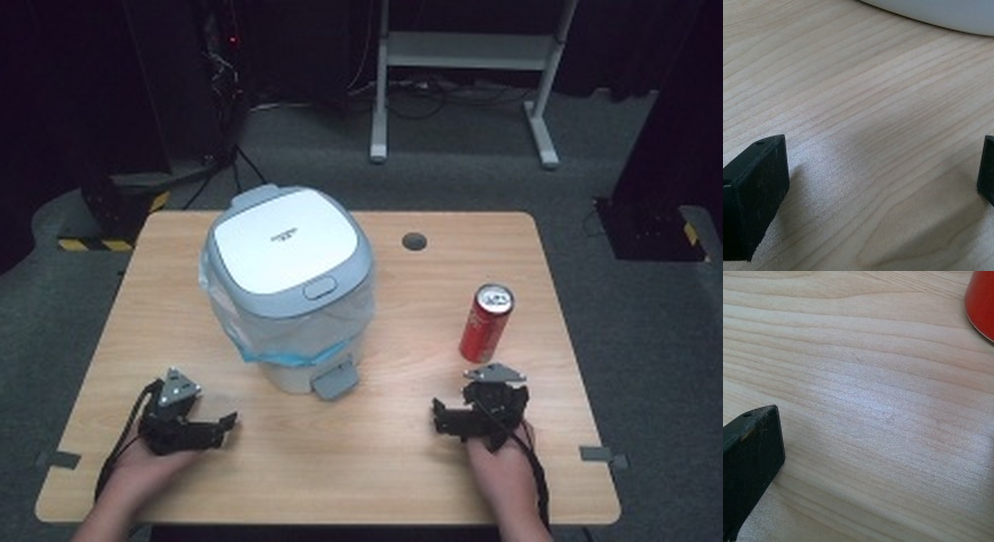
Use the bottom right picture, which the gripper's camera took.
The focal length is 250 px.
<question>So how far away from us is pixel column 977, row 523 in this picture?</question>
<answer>8.2 cm</answer>
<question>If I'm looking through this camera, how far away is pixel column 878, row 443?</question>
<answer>9.8 cm</answer>
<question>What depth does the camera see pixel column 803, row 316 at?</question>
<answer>13.0 cm</answer>
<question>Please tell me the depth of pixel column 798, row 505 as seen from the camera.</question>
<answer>9.1 cm</answer>
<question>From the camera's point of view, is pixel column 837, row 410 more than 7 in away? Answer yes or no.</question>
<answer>No</answer>
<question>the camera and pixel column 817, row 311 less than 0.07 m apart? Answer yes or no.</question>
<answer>No</answer>
